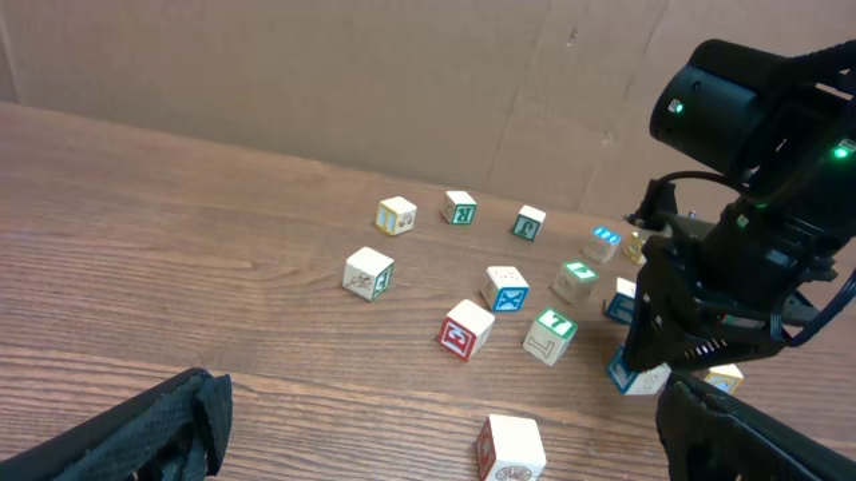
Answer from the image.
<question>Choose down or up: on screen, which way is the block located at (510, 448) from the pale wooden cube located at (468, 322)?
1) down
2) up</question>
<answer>1) down</answer>
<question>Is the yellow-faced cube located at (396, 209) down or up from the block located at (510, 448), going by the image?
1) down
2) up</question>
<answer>2) up</answer>
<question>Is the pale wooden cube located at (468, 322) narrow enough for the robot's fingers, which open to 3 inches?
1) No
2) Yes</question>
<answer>2) Yes</answer>
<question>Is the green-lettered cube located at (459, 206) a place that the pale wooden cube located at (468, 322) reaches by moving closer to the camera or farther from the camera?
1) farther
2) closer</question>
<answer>1) farther</answer>
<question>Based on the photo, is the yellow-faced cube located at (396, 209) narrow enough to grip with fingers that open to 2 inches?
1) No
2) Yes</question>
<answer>2) Yes</answer>
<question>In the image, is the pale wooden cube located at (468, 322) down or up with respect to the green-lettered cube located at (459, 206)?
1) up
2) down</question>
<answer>2) down</answer>
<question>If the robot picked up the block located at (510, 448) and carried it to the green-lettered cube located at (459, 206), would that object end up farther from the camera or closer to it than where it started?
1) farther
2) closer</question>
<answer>1) farther</answer>
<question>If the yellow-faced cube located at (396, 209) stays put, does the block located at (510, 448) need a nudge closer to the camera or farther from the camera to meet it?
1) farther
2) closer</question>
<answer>1) farther</answer>
